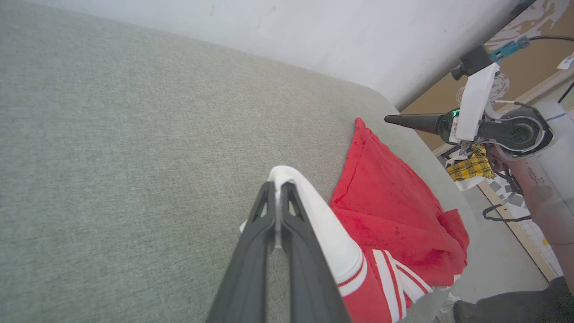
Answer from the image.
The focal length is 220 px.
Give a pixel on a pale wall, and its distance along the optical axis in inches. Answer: column 336, row 36, 24 in
